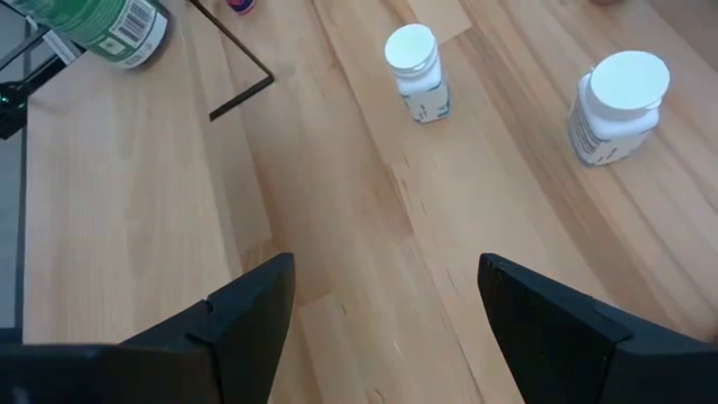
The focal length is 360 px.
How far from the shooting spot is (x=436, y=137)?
1.117 feet

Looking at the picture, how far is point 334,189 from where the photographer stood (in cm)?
36.9

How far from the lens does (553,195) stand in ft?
0.954

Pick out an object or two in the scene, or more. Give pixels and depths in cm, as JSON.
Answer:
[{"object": "green-labelled bottle", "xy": [107, 27], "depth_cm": 26.0}]

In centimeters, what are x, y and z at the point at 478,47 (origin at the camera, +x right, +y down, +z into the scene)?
(11.7, -15.0, 34.6)

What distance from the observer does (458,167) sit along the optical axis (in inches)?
12.83

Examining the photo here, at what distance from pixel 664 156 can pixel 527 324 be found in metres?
0.276

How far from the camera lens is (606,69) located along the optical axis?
21.9cm

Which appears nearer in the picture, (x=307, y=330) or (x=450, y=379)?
(x=450, y=379)

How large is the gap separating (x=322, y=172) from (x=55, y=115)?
0.253 metres

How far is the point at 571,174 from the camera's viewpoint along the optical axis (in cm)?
29.0

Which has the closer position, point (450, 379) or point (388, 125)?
point (450, 379)

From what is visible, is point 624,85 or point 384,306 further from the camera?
point 384,306

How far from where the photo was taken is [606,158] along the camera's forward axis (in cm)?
26.9

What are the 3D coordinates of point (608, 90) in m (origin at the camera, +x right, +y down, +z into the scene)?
(0.152, -0.069, 0.216)

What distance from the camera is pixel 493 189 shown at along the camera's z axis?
310mm

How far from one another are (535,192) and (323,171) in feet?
0.659

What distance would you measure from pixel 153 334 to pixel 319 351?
29.7 centimetres
